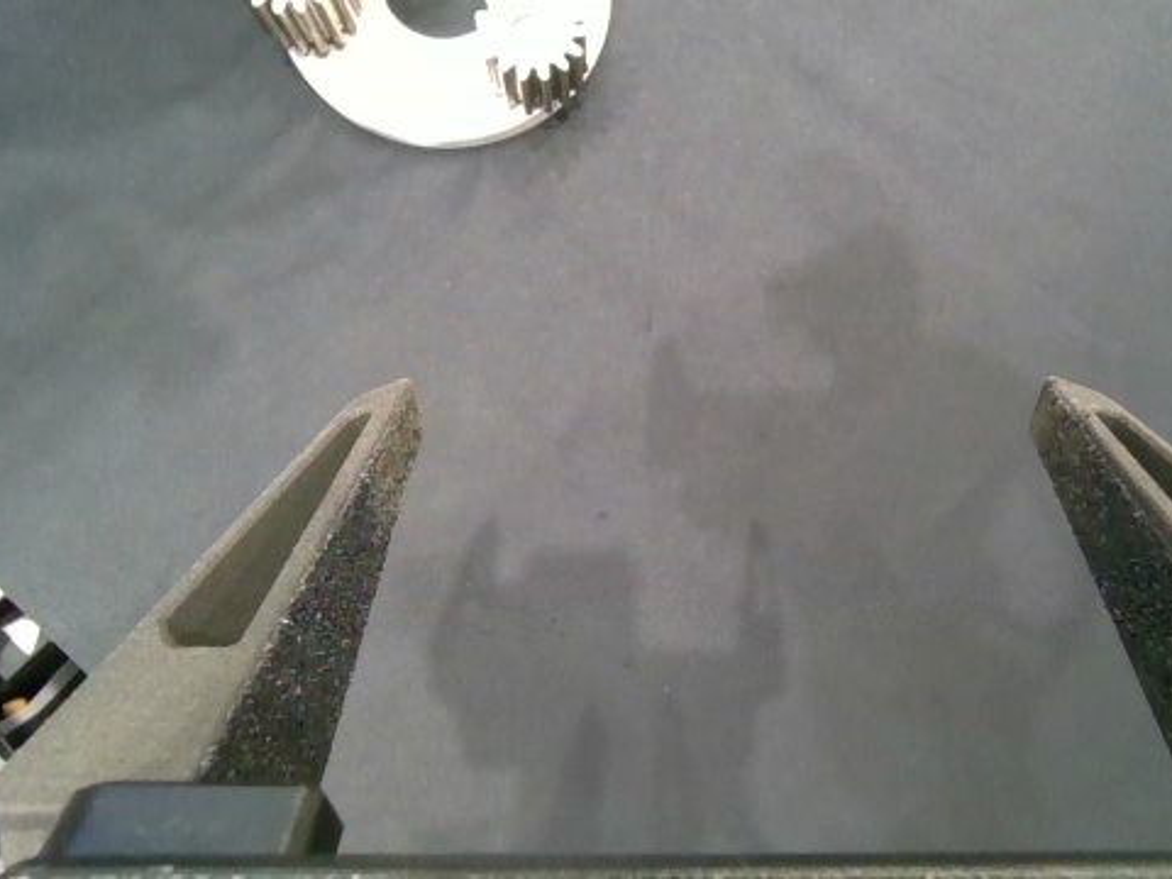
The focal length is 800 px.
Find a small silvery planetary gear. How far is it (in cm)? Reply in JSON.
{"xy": [401, 76], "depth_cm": 32.0}
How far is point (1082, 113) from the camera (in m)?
0.349
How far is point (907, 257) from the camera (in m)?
0.334
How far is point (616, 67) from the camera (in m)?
0.336
